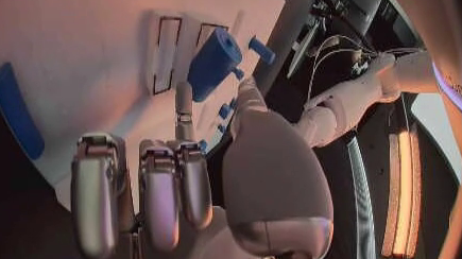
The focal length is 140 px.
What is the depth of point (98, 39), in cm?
6.5
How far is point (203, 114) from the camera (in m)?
0.24
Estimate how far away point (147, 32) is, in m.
0.09
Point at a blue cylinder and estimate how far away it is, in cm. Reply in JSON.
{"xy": [220, 54], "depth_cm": 10.8}
